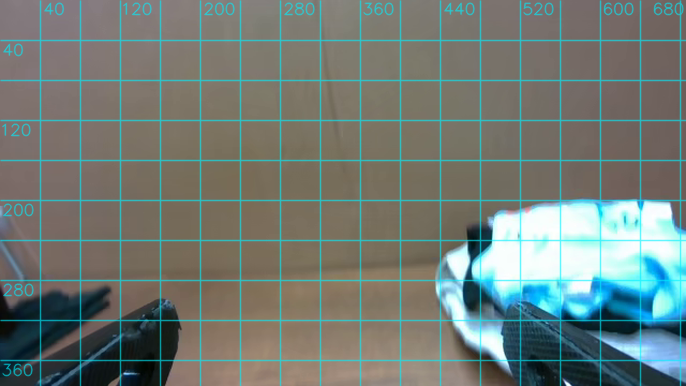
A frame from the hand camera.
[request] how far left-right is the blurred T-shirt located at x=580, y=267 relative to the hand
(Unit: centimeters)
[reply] 23.5 cm to the right
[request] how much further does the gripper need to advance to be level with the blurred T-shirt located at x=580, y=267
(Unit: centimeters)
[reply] approx. 20.7 cm
